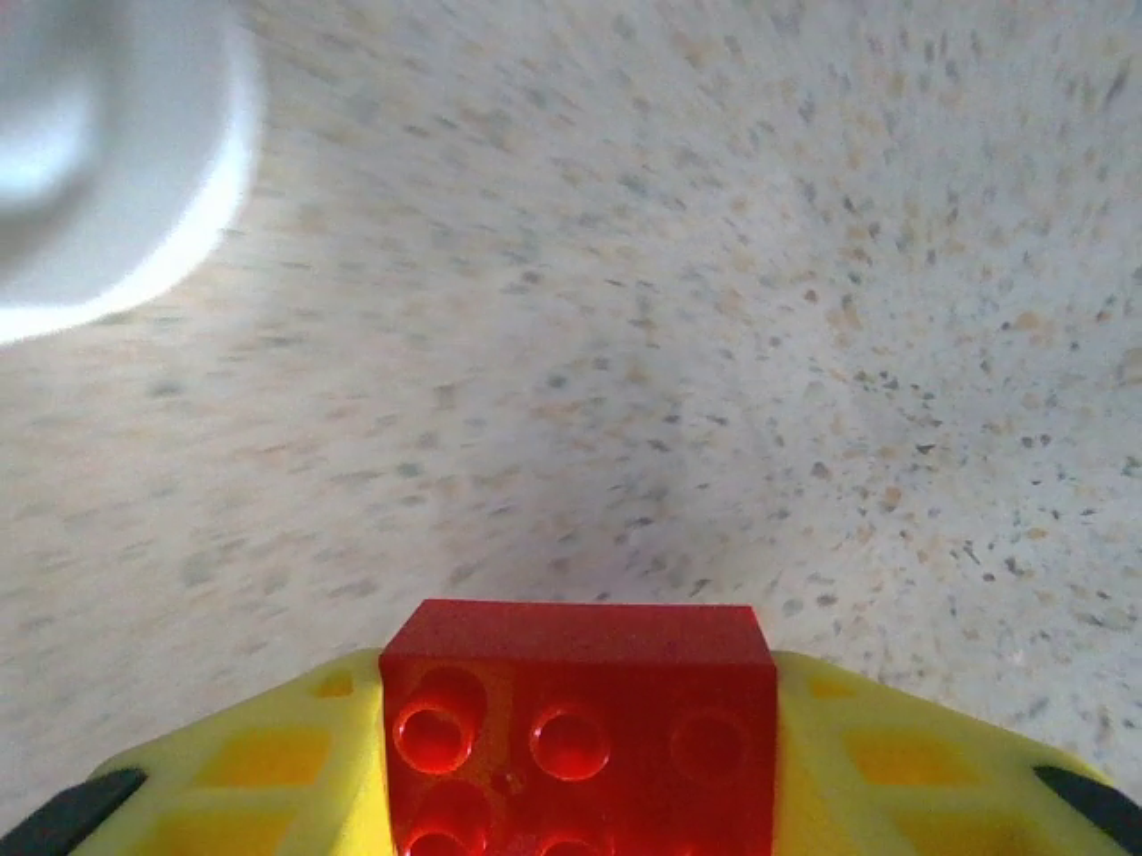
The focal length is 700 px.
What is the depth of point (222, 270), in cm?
13.4
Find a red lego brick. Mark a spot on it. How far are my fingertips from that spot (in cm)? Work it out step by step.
Where the fingertips would meet: at (584, 694), depth ≈ 9.3 cm
Red lego brick: at (557, 730), depth ≈ 7.6 cm
Forward = object depth − fingertip depth = 7.6 − 9.3 = -1.7 cm
Right of the fingertips ≈ -0.3 cm
Down from the fingertips ≈ -0.2 cm
Distance = √(forward² + right² + down²) = √((-1.7)² + (-0.3)² + (-0.2)²) = 1.7 cm
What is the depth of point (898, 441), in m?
0.130
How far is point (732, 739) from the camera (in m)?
0.076
